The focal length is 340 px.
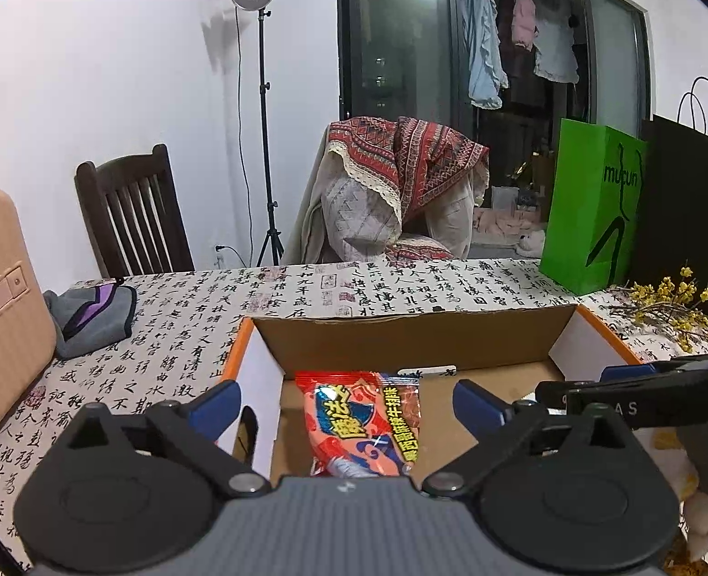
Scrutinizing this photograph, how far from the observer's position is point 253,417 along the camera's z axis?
22.6cm

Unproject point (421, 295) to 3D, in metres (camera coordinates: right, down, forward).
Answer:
(0.094, 0.011, 0.470)

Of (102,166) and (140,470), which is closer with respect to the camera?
(140,470)

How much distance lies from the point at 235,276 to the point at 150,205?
52.7cm

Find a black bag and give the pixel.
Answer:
(680, 200)

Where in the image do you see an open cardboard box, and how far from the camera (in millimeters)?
(410, 335), 304 millimeters

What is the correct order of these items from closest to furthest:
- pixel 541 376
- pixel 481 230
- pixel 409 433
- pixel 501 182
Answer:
pixel 409 433
pixel 541 376
pixel 481 230
pixel 501 182

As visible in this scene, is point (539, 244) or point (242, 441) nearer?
point (242, 441)

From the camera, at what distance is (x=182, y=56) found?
0.964 meters

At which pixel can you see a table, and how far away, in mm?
(396,287), 491 mm

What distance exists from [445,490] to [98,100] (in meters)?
0.937

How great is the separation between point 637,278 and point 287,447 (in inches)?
25.21

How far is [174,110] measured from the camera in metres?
0.981

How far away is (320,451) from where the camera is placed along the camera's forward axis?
0.205m

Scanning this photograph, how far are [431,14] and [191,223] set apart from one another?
171.4 cm

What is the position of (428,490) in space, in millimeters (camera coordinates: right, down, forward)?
(15, 39, 57)

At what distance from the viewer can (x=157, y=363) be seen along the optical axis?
0.331 meters

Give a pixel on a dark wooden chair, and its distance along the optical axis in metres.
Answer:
[131,214], 0.727 metres

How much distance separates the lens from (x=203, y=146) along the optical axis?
50.62 inches

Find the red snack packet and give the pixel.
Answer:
(364, 422)

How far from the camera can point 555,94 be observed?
7.975 feet

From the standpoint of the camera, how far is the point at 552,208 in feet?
1.601

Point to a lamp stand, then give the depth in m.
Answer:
(264, 131), 1.405 m
